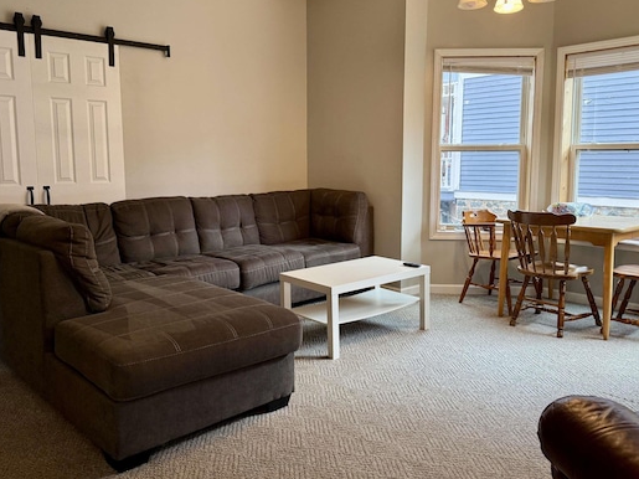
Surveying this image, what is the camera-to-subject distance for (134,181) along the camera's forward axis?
4.27m

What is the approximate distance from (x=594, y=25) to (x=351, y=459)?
3847 millimetres

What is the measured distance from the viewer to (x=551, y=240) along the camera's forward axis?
354cm

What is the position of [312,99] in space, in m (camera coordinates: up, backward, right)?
(1.36, -5.27, -0.07)

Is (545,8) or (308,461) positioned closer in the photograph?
(308,461)

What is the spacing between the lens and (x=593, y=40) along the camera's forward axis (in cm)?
420

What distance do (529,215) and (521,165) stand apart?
1199 millimetres

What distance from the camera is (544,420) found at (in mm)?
1366

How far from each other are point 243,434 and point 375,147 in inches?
119

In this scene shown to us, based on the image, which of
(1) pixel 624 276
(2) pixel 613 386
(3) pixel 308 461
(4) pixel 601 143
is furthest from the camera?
(4) pixel 601 143

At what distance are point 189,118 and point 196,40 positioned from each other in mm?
648

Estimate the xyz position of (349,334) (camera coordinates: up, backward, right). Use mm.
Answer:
(-637, -3684, 202)

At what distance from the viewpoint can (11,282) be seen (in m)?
2.69

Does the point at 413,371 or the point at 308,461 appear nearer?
the point at 308,461

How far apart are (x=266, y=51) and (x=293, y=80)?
1.28ft

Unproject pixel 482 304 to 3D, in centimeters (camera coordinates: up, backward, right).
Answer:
(-53, -441, 132)

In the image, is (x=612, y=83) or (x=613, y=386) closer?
(x=613, y=386)

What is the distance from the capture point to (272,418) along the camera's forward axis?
2.51 m

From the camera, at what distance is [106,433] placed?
208 centimetres

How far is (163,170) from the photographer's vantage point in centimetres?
442

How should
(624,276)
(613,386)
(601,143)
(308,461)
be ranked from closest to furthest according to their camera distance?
(308,461)
(613,386)
(624,276)
(601,143)

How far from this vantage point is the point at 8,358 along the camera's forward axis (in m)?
2.95

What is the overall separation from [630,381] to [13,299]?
10.5 ft
